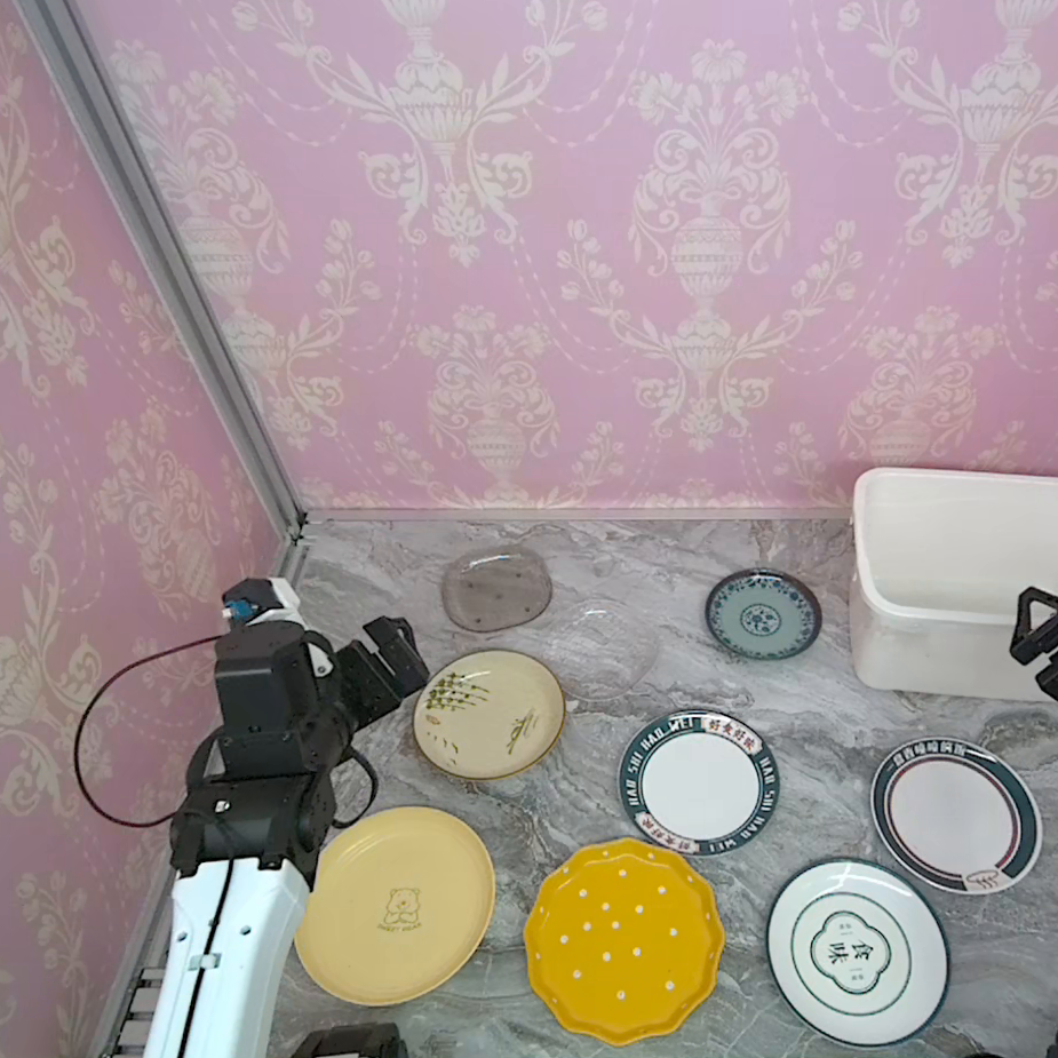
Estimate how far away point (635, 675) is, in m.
1.061
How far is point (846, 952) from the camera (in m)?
0.845
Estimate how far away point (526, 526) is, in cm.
122.8
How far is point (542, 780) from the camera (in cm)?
97.3
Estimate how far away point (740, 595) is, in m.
1.141
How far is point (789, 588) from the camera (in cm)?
113.8
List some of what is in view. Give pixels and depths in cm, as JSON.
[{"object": "smoky grey glass plate", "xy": [488, 590], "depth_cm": 115.1}]
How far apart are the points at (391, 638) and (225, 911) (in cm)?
26.0
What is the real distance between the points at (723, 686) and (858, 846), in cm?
24.7
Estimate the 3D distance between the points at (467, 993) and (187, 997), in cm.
42.5
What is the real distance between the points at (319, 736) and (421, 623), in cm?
51.5
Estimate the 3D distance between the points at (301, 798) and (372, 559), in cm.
70.2
